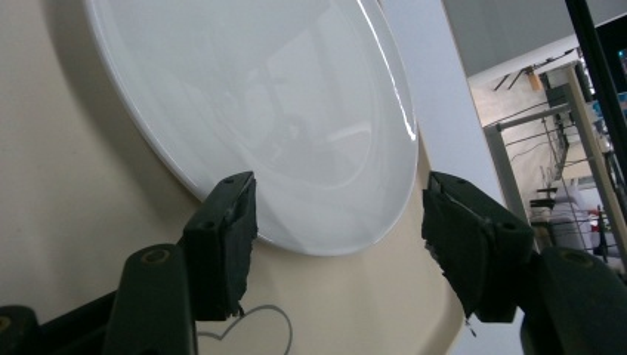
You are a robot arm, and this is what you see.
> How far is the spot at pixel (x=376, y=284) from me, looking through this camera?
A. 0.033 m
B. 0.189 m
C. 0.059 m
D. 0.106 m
B. 0.189 m
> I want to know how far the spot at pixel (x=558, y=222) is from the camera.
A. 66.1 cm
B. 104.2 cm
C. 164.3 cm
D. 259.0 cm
D. 259.0 cm
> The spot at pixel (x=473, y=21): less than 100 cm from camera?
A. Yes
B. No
B. No
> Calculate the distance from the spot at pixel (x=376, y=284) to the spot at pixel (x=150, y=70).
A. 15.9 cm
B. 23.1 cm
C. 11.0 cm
A. 15.9 cm
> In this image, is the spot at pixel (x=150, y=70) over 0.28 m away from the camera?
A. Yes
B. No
B. No
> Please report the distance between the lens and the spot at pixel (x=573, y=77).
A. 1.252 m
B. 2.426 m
A. 1.252 m
